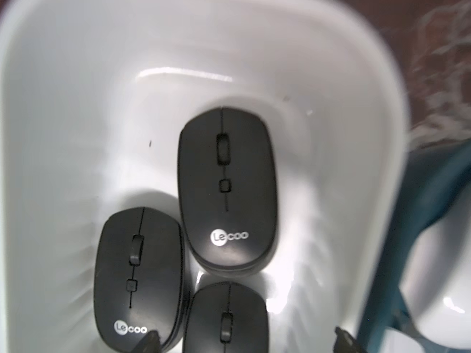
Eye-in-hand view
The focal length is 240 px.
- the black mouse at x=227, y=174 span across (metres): 0.05
